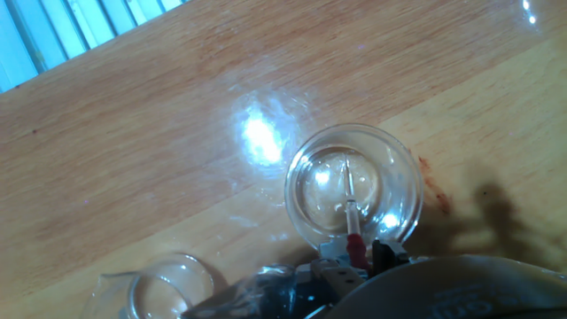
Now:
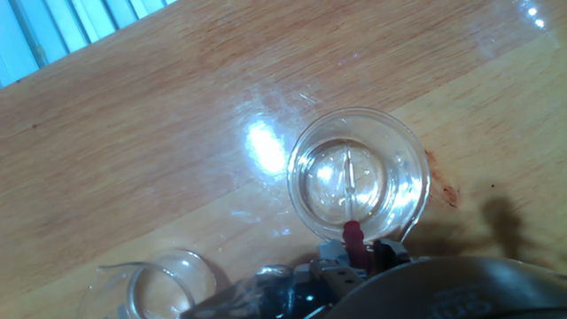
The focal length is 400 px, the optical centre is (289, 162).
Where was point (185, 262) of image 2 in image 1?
[184, 267]
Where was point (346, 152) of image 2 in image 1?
[344, 161]
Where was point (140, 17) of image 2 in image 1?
[139, 23]
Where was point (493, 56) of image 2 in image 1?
[488, 65]
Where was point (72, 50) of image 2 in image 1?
[71, 57]
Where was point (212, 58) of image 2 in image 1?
[210, 65]
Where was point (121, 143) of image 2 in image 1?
[121, 149]
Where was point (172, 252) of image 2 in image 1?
[171, 256]
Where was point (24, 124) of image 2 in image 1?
[24, 129]
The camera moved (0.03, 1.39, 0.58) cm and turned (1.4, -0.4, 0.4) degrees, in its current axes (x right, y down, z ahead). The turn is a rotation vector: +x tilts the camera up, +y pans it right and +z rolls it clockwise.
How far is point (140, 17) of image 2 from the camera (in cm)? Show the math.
In image 1: (139, 23)
Lens distortion: small
Corrected for the turn = (139, 23) rotated by (-1.4, 0.4, -0.4) degrees = (142, 35)
Disparity in y = 35 - 17 = 18 px
Pixels from centre = 35 - 162 = -127 px
Depth = (focal length × move down - pixels from centre × move ahead) / disparity = (400 × 1.39 - (-127) × 0.58) / 18 = (556 - (-73.66)) / 18 = 629.66 / 18 = 35.0 cm
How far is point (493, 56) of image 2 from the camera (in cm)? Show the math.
In image 1: (488, 65)
Lens distortion: small
Corrected for the turn = (488, 65) rotated by (-1.4, 0.4, -0.4) degrees = (490, 74)
Disparity in y = 74 - 56 = 18 px
Pixels from centre = 74 - 162 = -88 px
Depth = (focal length × move down - pixels from centre × move ahead) / disparity = (400 × 1.39 - (-88) × 0.58) / 18 = (556 - (-51.04)) / 18 = 607.04 / 18 = 33.7 cm
